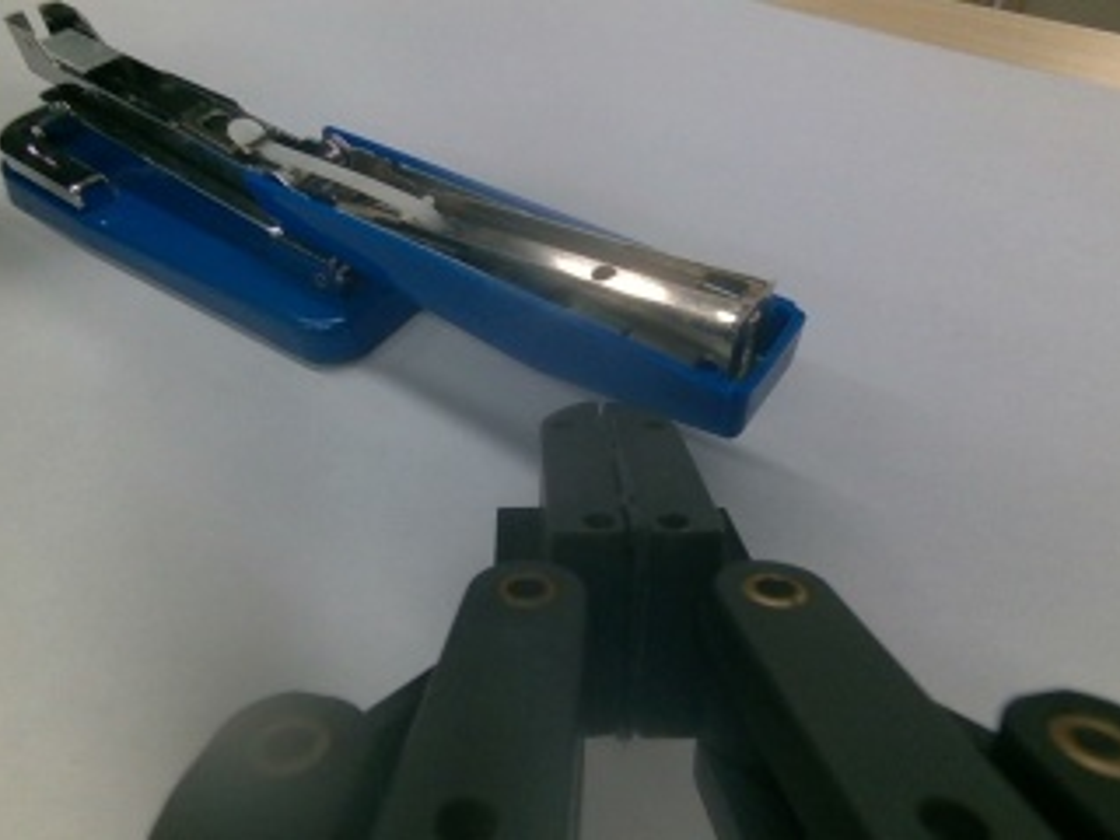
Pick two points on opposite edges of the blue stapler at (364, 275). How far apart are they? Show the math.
Actual size ~ 4.6 cm
Edges: (331, 362), (410, 160)
Apparent size = sqrt((410 - 331)**2 + (362 - 160)**2) = 217 px
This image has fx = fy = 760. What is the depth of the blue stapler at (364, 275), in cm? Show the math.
Depth = focal length * actual size / apparent size = 760 * 4.6 / 217 = 16.1 cm
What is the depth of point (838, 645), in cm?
6.2
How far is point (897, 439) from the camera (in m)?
0.151
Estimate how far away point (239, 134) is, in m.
0.168
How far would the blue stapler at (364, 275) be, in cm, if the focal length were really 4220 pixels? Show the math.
Depth = focal length * actual size / apparent size = 4220 * 4.6 / 217 = 89.5 cm
